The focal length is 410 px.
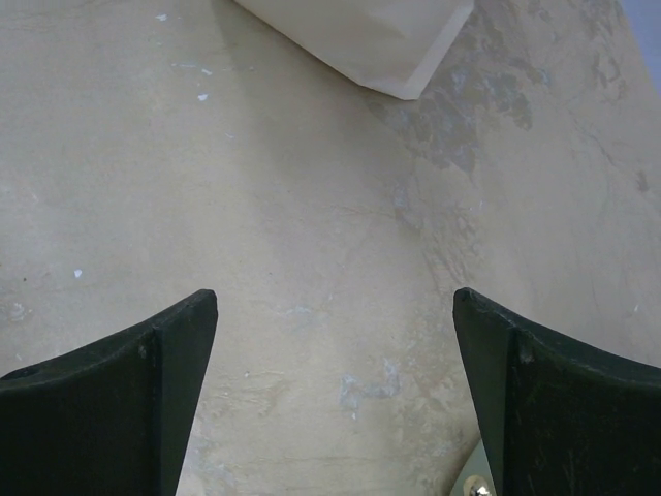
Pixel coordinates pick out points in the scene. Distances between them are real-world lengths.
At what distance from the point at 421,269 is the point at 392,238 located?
3.8 cm

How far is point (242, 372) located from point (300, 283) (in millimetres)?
83

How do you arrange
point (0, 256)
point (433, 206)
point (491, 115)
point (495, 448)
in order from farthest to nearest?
point (491, 115)
point (433, 206)
point (0, 256)
point (495, 448)

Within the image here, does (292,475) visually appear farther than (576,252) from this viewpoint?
No

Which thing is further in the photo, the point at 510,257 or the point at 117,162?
the point at 510,257

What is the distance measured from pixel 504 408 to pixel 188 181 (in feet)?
0.929

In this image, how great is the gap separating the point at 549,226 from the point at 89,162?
1.350ft

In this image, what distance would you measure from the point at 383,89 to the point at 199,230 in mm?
197

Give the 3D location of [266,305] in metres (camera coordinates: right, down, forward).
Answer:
(-0.056, 0.041, 0.324)

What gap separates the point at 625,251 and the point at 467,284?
194 millimetres

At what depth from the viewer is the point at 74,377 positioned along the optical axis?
72 millimetres

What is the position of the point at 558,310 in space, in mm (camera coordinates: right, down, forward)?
(216, 56, 394)

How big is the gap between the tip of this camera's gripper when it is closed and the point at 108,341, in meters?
0.076

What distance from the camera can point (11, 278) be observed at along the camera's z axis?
11.10 inches

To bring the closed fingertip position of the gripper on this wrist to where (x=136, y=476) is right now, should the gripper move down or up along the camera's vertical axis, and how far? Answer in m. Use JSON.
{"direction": "down", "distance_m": 0.035}

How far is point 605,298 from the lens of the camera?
0.410 meters

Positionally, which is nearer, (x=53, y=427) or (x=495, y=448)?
(x=53, y=427)

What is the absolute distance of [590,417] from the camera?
0.070m

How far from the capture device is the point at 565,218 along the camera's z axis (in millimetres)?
406

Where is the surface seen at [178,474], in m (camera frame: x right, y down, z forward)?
(-0.046, 0.063, 0.115)

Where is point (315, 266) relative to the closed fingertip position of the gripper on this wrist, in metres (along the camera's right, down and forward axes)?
(-0.017, -0.005, 0.188)

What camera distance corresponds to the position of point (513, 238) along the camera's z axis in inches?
15.29

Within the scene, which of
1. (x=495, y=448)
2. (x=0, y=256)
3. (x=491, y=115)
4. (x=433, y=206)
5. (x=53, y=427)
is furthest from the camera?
(x=491, y=115)

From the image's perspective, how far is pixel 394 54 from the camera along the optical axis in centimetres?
31.2

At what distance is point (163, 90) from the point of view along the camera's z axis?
318mm

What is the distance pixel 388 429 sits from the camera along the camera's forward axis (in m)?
0.341

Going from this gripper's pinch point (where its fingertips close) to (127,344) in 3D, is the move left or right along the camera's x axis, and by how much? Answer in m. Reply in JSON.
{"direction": "left", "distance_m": 0.047}
